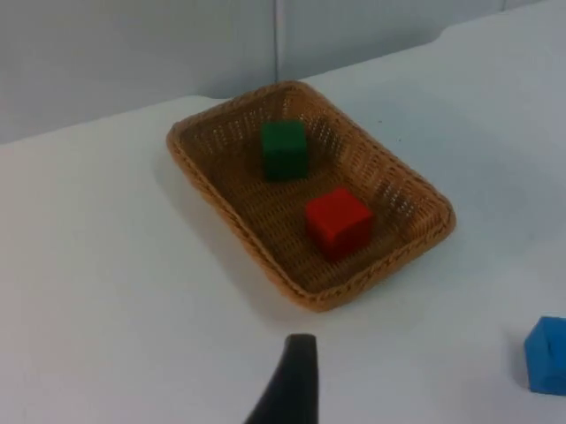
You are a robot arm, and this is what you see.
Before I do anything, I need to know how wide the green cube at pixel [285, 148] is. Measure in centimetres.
5.1 cm.
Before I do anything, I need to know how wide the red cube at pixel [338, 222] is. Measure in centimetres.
6.2 cm.
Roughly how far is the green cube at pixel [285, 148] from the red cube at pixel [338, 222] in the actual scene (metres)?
0.116 m.
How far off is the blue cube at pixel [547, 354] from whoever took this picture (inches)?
18.0 in.
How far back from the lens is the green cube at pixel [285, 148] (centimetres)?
59.5 cm.
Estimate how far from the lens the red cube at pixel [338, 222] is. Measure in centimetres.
52.8 cm.
